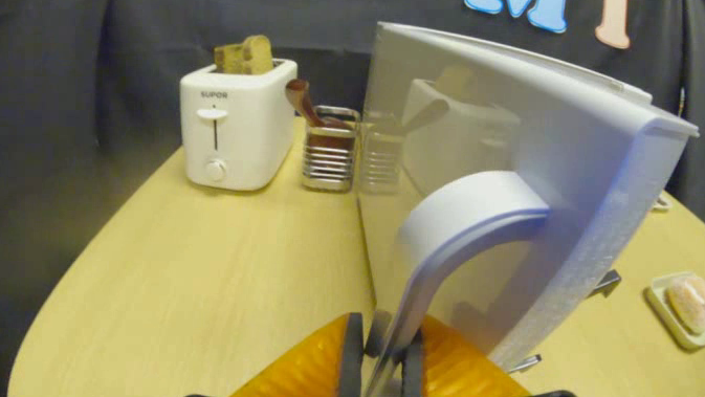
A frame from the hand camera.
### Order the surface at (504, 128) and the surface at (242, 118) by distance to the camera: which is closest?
The surface at (504, 128)

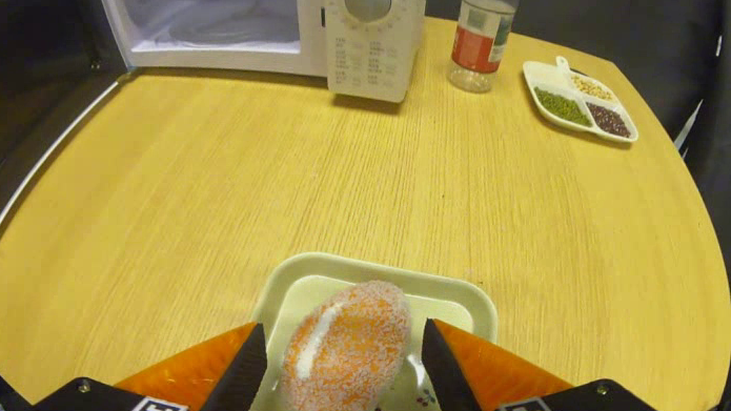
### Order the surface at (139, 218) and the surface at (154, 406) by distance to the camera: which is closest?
The surface at (154, 406)

